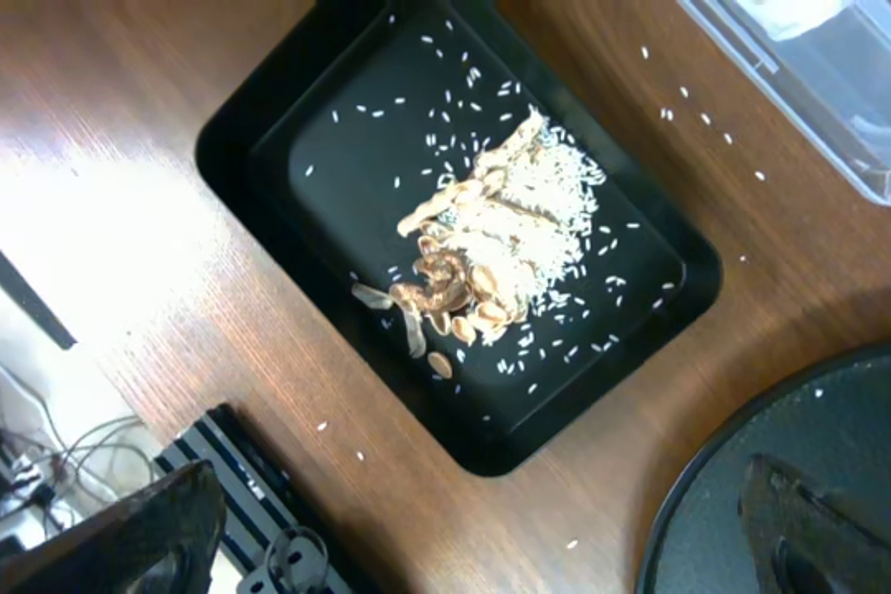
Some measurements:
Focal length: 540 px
how much the gripper must go left-right, up-down and front-back for touching the shallow black tray at (271,116)?
(a) 14 centimetres left, then 3 centimetres down, then 28 centimetres forward (b) 14 centimetres left, then 3 centimetres up, then 28 centimetres forward (c) 14 centimetres right, then 3 centimetres up, then 28 centimetres forward (d) 14 centimetres right, then 3 centimetres down, then 28 centimetres forward
Answer: (b)
